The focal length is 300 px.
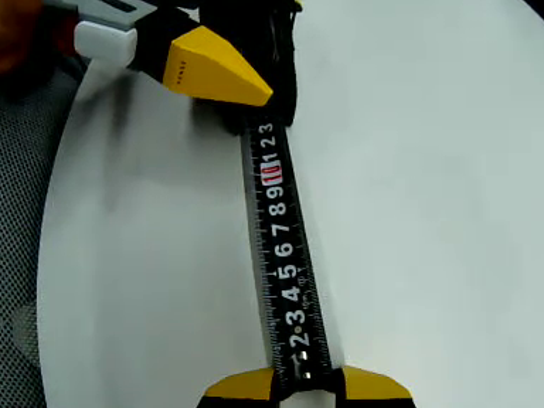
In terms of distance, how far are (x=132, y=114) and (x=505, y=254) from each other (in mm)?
260

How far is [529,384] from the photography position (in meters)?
0.096

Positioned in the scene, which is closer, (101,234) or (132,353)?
(132,353)

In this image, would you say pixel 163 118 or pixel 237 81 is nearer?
pixel 237 81

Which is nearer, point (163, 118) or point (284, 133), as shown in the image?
point (284, 133)

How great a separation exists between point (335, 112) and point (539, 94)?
0.638 ft

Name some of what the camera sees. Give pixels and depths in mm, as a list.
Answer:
- blade (282,258): 119 mm
- case (255,16): 143 mm

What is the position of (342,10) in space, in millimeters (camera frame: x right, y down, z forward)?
(57, -173, 221)

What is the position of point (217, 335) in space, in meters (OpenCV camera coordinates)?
(-0.027, 0.062, 0.133)

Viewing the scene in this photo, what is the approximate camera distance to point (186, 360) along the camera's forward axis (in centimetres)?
12.9

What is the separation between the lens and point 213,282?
14.3 cm

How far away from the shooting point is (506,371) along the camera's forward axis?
103 mm

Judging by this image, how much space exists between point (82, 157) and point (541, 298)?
31.7cm

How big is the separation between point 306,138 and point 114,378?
17.5cm

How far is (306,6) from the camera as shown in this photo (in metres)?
0.228

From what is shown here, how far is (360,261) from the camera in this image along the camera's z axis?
5.44 inches

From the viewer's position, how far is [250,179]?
145 mm

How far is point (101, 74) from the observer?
23.1 cm
